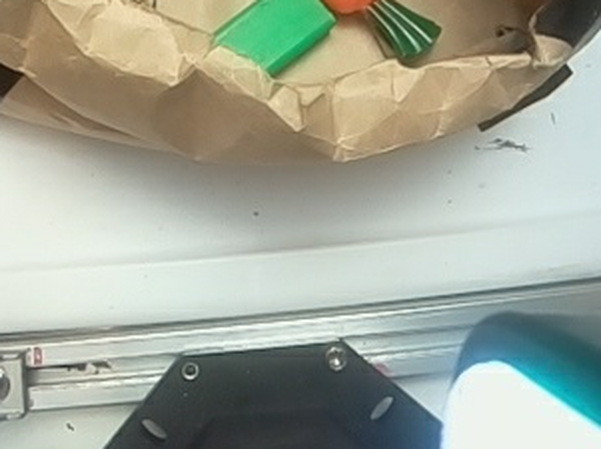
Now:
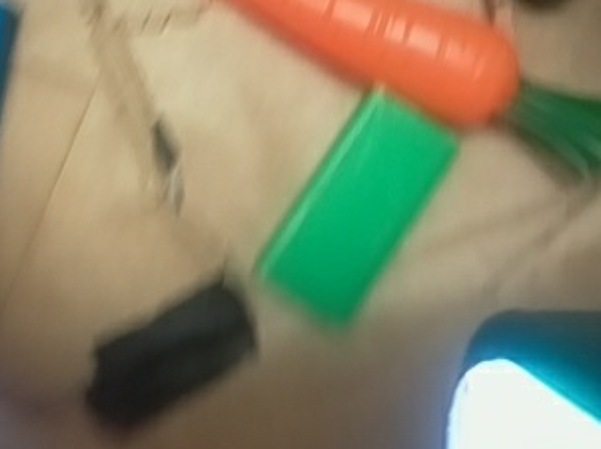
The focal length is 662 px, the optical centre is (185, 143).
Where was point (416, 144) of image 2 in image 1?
[307, 12]
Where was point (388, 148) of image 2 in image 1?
[290, 9]
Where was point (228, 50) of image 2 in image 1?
out of view
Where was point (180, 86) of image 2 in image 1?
out of view
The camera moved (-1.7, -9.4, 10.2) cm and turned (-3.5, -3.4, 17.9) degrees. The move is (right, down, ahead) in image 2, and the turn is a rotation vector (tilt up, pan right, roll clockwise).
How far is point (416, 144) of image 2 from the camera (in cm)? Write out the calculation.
In image 1: (307, 12)
Lens distortion: small
Corrected for the turn = (307, 12) rotated by (3.5, 3.4, -17.9) degrees = (296, -70)
Parallax in y = -70 - 144 = -214 px
Pixels from centre = -70 - 143 = -213 px
Depth = (focal length · move down - pixels from centre · move ahead) / parallax = (662 · (-9.4) - (-213) · 10.2) / (-214) = (-6222.8 - (-2172.6)) / (-214) = -4050.2 / (-214) = 18.9 cm
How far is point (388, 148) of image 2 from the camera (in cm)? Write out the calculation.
In image 1: (290, 9)
Lens distortion: small
Corrected for the turn = (290, 9) rotated by (3.5, 3.4, -17.9) degrees = (278, -67)
Parallax in y = -67 - 148 = -215 px
Pixels from centre = -67 - 143 = -210 px
Depth = (focal length · move down - pixels from centre · move ahead) / parallax = (662 · (-9.4) - (-210) · 10.2) / (-215) = (-6222.8 - (-2142)) / (-215) = -4080.8 / (-215) = 19.0 cm
